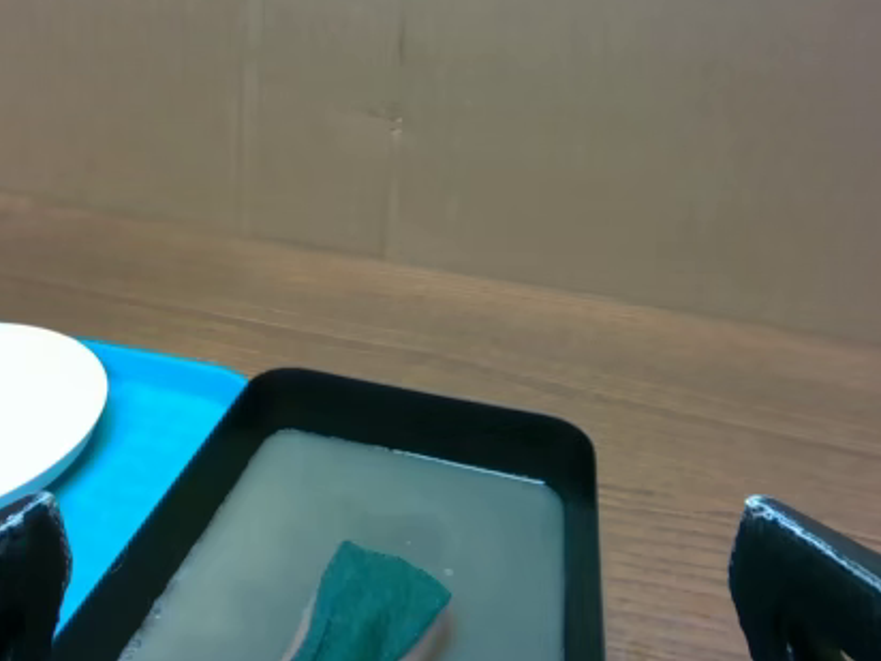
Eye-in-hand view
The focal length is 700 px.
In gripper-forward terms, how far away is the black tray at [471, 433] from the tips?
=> Moving straight along its axis, the tool tip reaches the level of the black tray after 0.241 metres.
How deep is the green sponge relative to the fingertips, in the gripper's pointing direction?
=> Measured along the approach axis, the fingertips are short of the green sponge by 0.138 metres.
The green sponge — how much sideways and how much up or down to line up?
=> The sideways and vertical offset from the gripper's axis to the green sponge is 0.007 metres to the left and 0.177 metres down.
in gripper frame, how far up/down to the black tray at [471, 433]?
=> In the gripper's own frame, the vertical correction needed to align with the black tray at [471, 433] is 0.166 metres down.
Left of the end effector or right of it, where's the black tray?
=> To bring the tool in line with the black tray, nudge it right.
